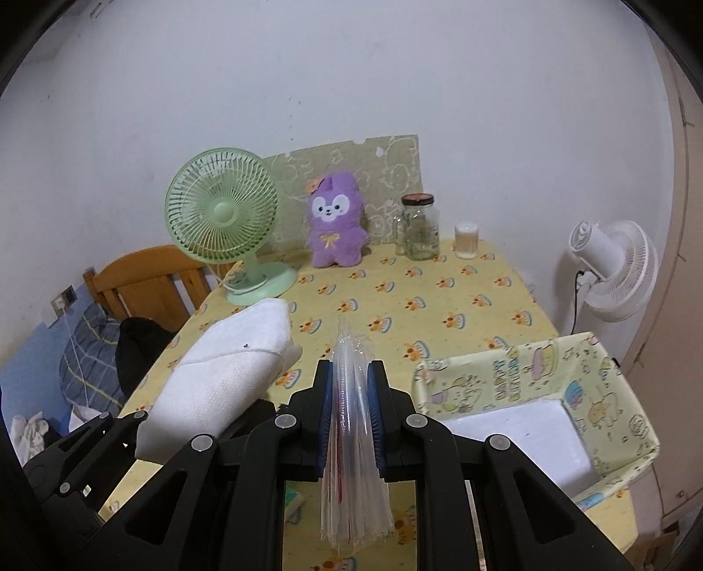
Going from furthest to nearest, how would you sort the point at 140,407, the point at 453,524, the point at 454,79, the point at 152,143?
the point at 152,143
the point at 454,79
the point at 140,407
the point at 453,524

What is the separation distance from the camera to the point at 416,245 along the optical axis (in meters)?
0.568

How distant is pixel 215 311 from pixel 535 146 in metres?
0.880

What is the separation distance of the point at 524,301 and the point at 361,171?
0.465 metres

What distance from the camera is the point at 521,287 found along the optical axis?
43.9cm

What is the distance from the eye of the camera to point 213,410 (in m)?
0.094

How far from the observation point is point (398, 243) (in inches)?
26.94

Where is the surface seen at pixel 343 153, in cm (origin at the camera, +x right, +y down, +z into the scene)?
(-1.4, -35.6, 58.3)

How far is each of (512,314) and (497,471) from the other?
403 millimetres

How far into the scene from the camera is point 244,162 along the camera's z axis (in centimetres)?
39.2

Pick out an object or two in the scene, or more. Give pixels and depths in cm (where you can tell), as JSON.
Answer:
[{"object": "clear plastic bag", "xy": [352, 439]}, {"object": "fabric bin", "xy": [539, 392], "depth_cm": 22.4}]

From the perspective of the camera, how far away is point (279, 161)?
0.605 metres

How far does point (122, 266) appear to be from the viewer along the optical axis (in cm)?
80.1

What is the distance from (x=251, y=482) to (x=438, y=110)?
699 mm

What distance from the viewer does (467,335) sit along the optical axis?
366mm

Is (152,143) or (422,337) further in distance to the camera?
(152,143)

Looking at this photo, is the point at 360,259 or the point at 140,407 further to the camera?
the point at 360,259

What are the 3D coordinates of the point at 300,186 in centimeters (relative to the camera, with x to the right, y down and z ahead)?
(-12.4, -29.2, 63.8)
